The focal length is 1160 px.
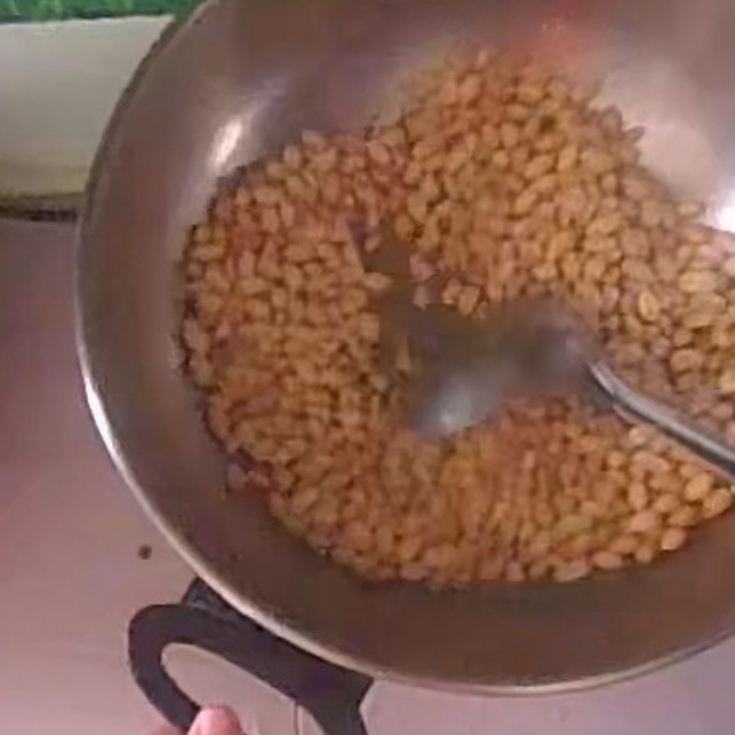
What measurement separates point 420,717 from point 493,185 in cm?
26.2

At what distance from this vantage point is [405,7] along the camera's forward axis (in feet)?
1.774

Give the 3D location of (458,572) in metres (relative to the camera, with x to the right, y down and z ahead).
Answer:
(0.040, 0.090, 0.506)

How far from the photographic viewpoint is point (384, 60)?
0.547m

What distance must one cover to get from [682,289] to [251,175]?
0.198 metres

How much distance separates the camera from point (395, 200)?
552mm

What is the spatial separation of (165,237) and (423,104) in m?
0.132

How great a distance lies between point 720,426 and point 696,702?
0.167 meters

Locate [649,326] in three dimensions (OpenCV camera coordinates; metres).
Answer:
(0.122, -0.016, 0.526)

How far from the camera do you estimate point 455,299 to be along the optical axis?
0.543m

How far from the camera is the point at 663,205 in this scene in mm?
546

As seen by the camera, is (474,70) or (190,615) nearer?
(190,615)

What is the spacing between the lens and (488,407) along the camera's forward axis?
522 mm

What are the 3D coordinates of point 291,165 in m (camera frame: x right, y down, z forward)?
(-0.036, -0.090, 0.541)

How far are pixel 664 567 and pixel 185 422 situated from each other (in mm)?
218

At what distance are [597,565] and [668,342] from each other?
0.102m

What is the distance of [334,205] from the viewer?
54.5cm

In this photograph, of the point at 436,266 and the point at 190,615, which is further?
the point at 436,266

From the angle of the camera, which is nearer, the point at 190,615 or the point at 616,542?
the point at 190,615

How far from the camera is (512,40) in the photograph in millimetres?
547

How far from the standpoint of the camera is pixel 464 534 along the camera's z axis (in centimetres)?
51.0
